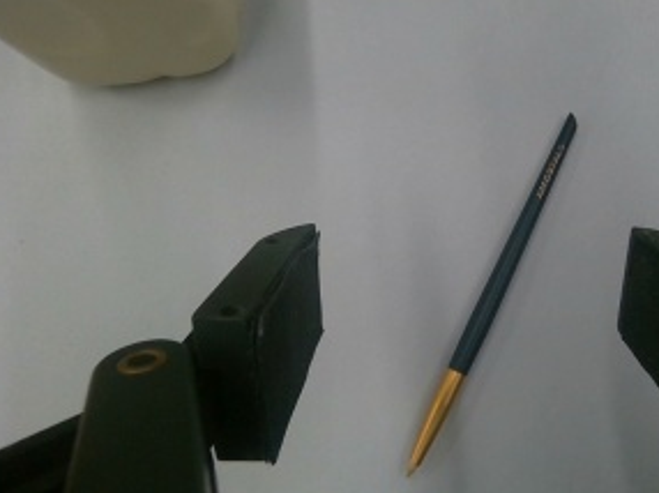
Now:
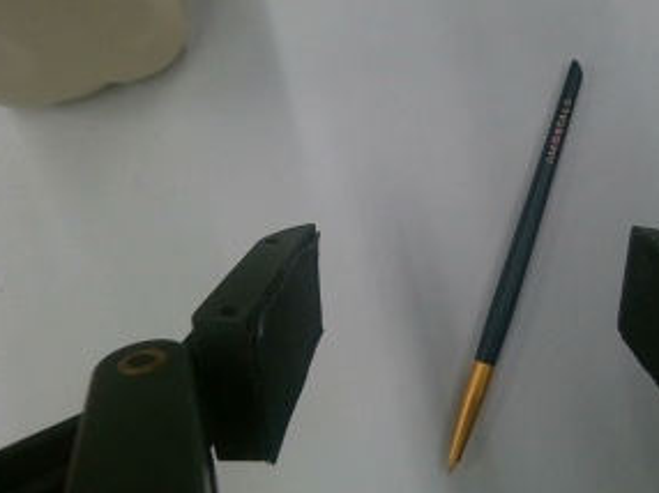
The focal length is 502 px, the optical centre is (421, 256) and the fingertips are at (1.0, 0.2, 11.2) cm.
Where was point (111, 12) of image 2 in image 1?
[180, 8]
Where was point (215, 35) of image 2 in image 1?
[262, 49]
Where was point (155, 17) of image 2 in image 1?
[214, 20]
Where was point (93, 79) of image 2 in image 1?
[149, 69]
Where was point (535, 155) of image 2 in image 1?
[528, 187]
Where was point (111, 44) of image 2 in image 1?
[173, 38]
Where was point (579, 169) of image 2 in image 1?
[566, 206]
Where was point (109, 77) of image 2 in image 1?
[163, 69]
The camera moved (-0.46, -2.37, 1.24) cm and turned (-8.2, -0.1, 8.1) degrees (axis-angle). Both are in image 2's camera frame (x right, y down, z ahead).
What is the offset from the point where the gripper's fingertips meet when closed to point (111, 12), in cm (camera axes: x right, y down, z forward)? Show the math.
Same point in image 1: (180, 8)
Lens distortion: small
Corrected for the turn = (180, 8) rotated by (8.2, 0.1, -8.1) degrees = (121, -47)
Disparity in y = -47 − 12 = -59 px
Pixels from centre = -47 − 256 = -303 px
Depth = (focal length × move down − pixels from centre × move ahead) / disparity = (502 × (-2.37) − (-303) × 1.24) / (-59) = (-1189.74 − (-375.72)) / (-59) = -814.02 / (-59) = 13.8 cm
Right of the camera = (x − centre x) × depth / focal length = (111 − 421) × 13.8 / 502 = -8.5 cm
Down from the camera = (y − centre y) × depth / focal length = (12 − 256) × 13.8 / 502 = -6.7 cm
From the fingertips = (right, down, depth) − fingertips = (-8.5, -6.7, 13.8) − (1.0, 0.2, 11.2) = (-9.5, -6.9, 2.6) cm
Between the fingers? no
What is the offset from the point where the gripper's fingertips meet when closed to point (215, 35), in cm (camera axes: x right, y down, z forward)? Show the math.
Same point in image 1: (262, 49)
Lens distortion: small
Corrected for the turn = (262, 49) rotated by (8.2, 0.1, -8.1) degrees = (217, -13)
Disparity in y = -13 − 35 = -48 px
Pixels from centre = -13 − 256 = -269 px
Depth = (focal length × move down − pixels from centre × move ahead) / disparity = (502 × (-2.37) − (-269) × 1.24) / (-48) = (-1189.74 − (-333.56)) / (-48) = -856.18 / (-48) = 17.8 cm
Right of the camera = (x − centre x) × depth / focal length = (215 − 421) × 17.8 / 502 = -7.3 cm
Down from the camera = (y − centre y) × depth / focal length = (35 − 256) × 17.8 / 502 = -7.8 cm
From the fingertips = (right, down, depth) − fingertips = (-7.3, -7.8, 17.8) − (1.0, 0.2, 11.2) = (-8.3, -8.0, 6.6) cm
Between the fingers? no
